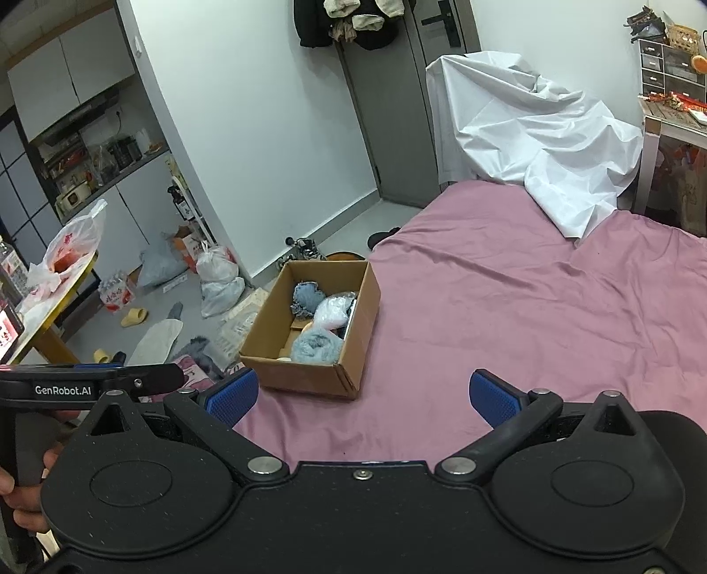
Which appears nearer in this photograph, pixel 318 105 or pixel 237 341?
pixel 237 341

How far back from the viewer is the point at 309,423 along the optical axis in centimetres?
41.7

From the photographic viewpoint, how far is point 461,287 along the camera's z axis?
1.727ft

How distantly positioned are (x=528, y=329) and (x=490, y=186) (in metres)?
0.448

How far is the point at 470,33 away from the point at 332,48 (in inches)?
28.85

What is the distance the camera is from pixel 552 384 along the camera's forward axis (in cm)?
34.1

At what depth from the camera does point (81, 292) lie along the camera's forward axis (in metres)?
1.985

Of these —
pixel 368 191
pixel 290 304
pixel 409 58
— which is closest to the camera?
pixel 290 304

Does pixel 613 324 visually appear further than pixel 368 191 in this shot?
No

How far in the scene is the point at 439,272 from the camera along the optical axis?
1.860 feet

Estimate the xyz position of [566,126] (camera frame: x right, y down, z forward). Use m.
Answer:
(0.559, -0.453, 0.695)

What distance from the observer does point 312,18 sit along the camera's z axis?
1.014m

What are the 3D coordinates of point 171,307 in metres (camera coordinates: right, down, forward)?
(-1.047, 0.085, 1.588)

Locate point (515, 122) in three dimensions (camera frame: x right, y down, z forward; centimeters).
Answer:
(42.3, -47.0, 76.2)

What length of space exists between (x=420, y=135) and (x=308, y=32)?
2.313 feet

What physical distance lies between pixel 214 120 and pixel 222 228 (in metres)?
0.464

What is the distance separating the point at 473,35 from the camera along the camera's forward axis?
34.70 inches

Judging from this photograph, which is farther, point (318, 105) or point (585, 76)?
point (318, 105)

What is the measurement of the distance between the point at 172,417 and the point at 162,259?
210.1cm

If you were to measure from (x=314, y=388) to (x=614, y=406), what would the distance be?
390mm

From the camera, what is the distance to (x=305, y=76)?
1.280 metres

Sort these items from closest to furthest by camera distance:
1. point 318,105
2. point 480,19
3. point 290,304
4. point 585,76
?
1. point 290,304
2. point 585,76
3. point 480,19
4. point 318,105

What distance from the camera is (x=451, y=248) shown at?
23.85 inches
